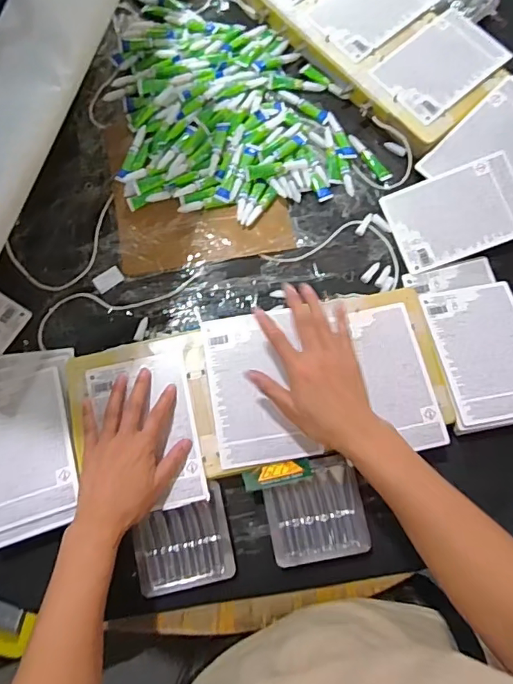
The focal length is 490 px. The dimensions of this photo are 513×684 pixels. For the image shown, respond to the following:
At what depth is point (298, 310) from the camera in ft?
1.68

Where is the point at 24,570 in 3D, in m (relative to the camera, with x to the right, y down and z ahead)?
(-0.272, 0.268, 0.580)

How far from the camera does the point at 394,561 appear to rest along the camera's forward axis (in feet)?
1.80

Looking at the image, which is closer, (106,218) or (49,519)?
(49,519)

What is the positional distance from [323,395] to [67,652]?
0.30 m

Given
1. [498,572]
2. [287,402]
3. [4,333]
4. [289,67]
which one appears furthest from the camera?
[289,67]

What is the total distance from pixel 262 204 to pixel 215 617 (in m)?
0.50

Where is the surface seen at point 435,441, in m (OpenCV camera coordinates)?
(0.196, 0.109, 0.548)

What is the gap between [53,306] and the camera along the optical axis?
627 mm

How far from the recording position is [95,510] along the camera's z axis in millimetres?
481

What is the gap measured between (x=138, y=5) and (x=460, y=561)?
84.7 centimetres

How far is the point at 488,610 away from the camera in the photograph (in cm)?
38.6

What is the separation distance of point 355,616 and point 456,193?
1.694 feet

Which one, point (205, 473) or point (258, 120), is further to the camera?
point (258, 120)

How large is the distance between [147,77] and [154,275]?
29.1 cm

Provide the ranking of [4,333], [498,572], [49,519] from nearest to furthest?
[498,572]
[49,519]
[4,333]

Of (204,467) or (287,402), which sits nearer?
(287,402)

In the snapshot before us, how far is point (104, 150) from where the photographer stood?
0.69m

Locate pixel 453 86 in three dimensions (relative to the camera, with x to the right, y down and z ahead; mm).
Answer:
(267, -347, 665)

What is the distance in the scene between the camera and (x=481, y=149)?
2.127ft

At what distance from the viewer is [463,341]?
0.60 metres

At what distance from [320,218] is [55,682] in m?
0.57

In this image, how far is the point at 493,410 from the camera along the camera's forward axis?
0.57 meters
